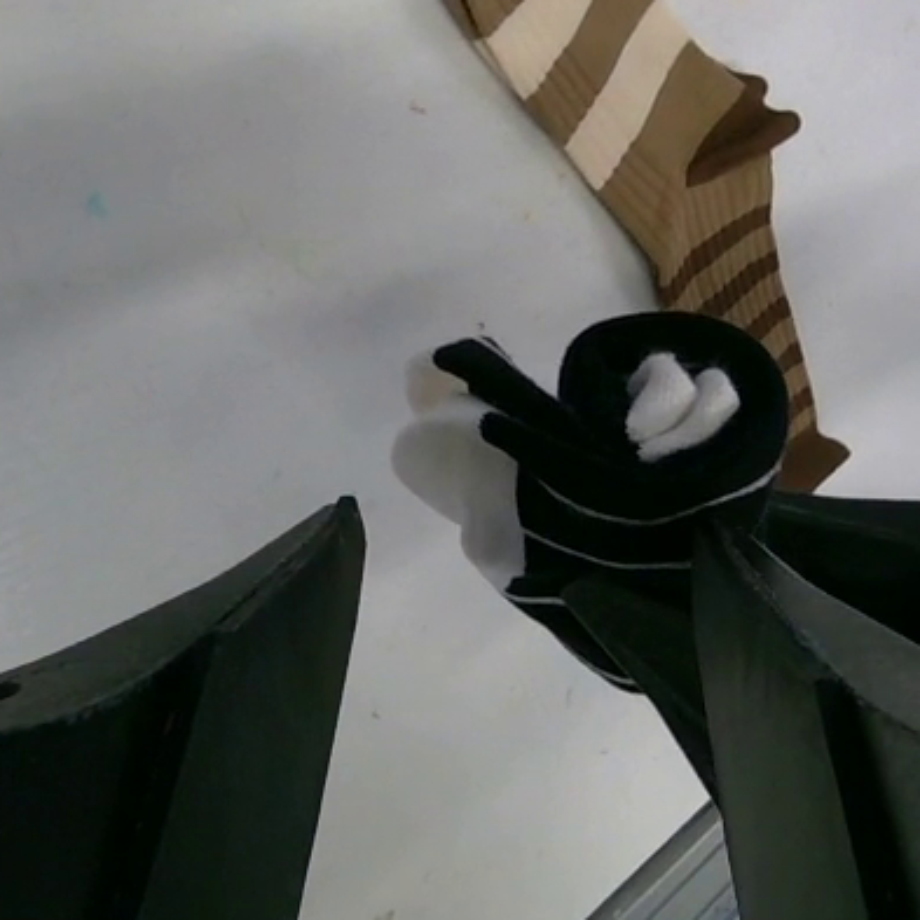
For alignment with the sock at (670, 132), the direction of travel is right.
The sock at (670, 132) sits 35.8 centimetres from the camera.
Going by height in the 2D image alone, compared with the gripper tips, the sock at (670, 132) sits higher.
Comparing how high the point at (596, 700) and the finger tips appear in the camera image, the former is lower.
